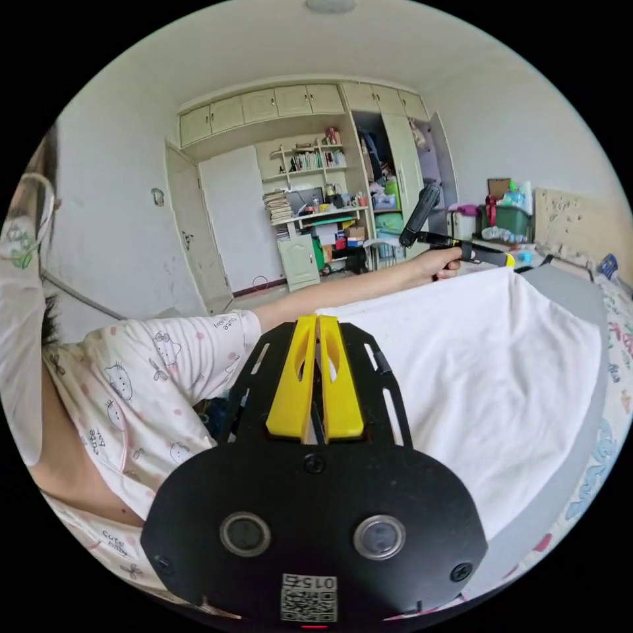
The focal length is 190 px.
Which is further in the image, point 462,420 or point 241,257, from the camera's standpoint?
point 241,257

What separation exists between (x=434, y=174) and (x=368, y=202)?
1602mm

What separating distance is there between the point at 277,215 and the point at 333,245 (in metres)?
1.161

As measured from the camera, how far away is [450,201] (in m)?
2.430

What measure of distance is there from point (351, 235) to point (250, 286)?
2261mm

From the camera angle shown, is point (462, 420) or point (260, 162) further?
point (260, 162)

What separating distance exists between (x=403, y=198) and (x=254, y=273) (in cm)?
314.0

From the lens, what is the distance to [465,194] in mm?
2077

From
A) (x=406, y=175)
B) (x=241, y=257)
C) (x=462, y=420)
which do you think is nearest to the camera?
(x=462, y=420)

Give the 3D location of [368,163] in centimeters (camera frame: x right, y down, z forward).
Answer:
(85.2, -260.1, 236.6)

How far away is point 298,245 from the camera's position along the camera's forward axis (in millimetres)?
2879

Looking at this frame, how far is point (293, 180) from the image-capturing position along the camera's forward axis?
2.890 metres

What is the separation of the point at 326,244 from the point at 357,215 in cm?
72.8

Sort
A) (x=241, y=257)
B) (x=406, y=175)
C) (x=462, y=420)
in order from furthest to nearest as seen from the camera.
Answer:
(x=241, y=257) → (x=406, y=175) → (x=462, y=420)

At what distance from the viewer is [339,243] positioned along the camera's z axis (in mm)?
3231

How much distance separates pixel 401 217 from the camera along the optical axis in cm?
274.3

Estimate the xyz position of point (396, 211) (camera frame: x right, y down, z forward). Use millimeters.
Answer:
(1365, -1888, 2730)

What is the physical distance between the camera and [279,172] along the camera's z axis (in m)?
2.797

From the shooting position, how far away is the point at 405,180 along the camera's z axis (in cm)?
242.8

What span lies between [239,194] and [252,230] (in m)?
0.772

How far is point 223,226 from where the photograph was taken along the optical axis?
311.2 cm

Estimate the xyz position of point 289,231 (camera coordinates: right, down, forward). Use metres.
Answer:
(-0.451, -1.437, 2.792)
